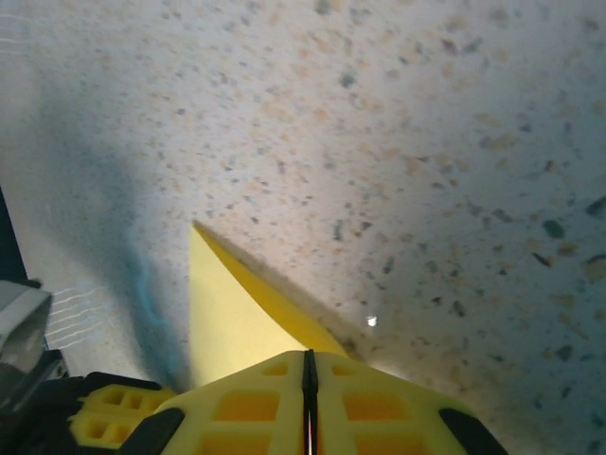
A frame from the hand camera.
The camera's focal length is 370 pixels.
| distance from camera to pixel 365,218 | 9 cm. |
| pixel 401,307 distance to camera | 9 cm. |
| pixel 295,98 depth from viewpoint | 9 cm. |
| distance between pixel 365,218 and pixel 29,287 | 16 cm. |
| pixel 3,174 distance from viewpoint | 55 cm. |
